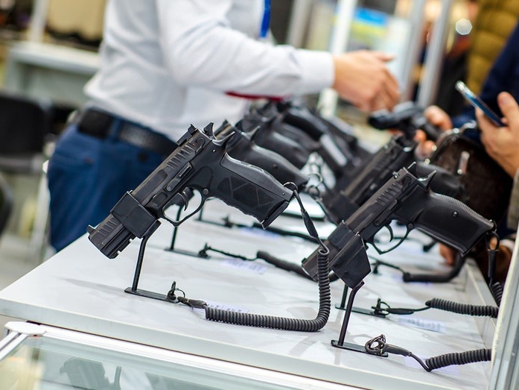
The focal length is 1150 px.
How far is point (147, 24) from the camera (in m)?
1.788
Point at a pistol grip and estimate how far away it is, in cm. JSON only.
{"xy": [250, 190], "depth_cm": 133.5}
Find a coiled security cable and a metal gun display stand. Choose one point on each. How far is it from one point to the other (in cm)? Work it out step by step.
Coiled security cable: at (281, 320), depth ≈ 125.1 cm
Metal gun display stand: at (347, 320), depth ≈ 123.8 cm
Difference across the image ≈ 7.1 cm
Depth difference = 125.1 − 123.8 = 1.3 cm
Total distance = √(difference across the image² + depth difference²) = √(7.1² + 1.3²) = 7.2 cm
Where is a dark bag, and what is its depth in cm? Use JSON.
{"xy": [474, 174], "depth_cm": 177.2}
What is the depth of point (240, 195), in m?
1.335
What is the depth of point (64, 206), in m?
1.876
